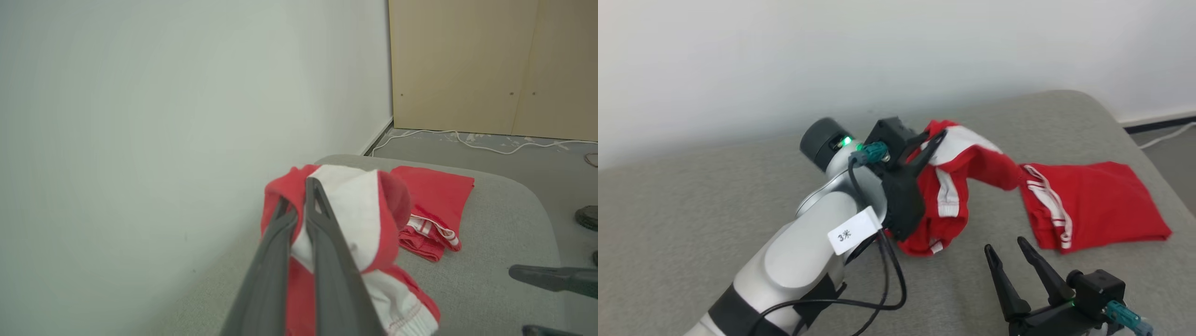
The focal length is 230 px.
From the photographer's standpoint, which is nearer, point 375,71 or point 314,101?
point 314,101

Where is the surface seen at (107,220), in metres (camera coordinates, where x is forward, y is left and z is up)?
(0.378, 0.324, -0.103)

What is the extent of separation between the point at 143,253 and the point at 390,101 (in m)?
1.396

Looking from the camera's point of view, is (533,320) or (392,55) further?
(392,55)

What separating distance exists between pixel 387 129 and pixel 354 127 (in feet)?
1.600

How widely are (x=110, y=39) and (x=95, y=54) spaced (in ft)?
0.112

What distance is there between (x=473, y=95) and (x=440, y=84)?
0.161 m

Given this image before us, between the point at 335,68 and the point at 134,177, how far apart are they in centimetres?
72.9

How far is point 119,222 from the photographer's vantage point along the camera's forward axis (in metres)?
0.392

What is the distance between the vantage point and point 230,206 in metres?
0.560

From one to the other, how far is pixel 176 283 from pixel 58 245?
0.228m

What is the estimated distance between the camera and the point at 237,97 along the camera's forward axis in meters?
0.541

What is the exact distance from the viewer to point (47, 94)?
0.996 feet

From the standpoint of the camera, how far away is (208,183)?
20.10 inches

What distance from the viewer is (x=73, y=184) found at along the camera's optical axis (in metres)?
0.339

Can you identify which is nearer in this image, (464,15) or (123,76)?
(123,76)

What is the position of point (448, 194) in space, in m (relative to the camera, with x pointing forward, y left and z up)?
(0.379, -0.255, -0.058)

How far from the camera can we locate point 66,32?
1.012 ft

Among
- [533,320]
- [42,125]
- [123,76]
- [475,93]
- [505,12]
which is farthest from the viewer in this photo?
[475,93]

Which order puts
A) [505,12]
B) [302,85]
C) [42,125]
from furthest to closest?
[505,12], [302,85], [42,125]

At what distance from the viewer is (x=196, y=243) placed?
0.504 meters

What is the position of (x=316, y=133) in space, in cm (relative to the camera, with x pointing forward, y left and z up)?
(80.2, -6.8, 9.4)

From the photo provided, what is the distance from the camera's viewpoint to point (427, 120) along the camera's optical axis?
1333mm
